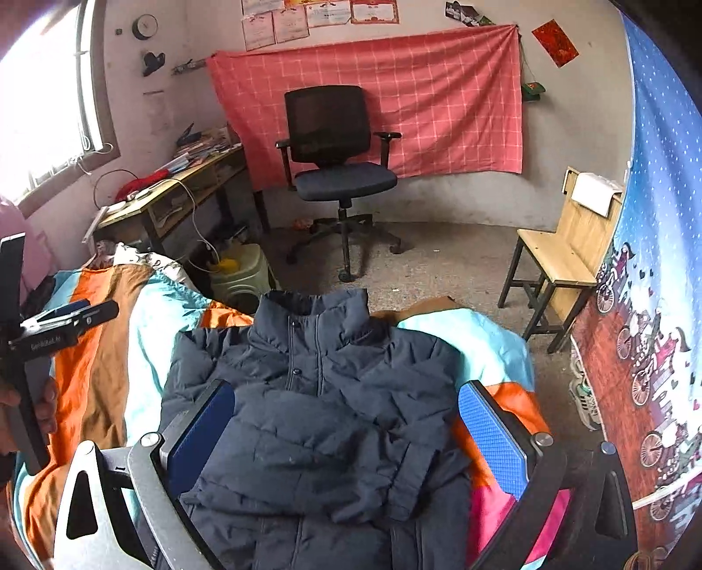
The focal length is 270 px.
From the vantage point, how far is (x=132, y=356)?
0.456 metres

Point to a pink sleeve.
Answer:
[31,254]

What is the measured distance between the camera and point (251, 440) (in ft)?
1.005

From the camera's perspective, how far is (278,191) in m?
1.718

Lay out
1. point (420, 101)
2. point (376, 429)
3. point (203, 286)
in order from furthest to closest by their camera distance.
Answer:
point (420, 101)
point (203, 286)
point (376, 429)

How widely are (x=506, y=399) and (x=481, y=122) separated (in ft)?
5.496

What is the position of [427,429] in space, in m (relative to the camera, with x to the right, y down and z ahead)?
(0.116, 0.177, 0.345)

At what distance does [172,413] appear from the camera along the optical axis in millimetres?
353

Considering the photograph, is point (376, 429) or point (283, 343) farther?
point (283, 343)

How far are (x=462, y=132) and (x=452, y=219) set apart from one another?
0.645 m

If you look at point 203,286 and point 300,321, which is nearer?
point 300,321

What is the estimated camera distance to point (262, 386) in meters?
0.403

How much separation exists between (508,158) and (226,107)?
72.16 inches

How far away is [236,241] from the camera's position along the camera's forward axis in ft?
5.759

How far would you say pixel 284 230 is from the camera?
1.890 m

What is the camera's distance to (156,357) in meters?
0.466

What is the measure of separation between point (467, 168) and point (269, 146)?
50.22 inches

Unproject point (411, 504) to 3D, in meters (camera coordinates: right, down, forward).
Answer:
(0.085, 0.258, 0.274)
